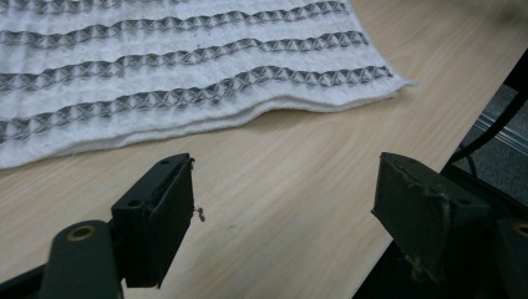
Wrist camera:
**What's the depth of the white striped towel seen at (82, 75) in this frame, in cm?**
16.1 centimetres

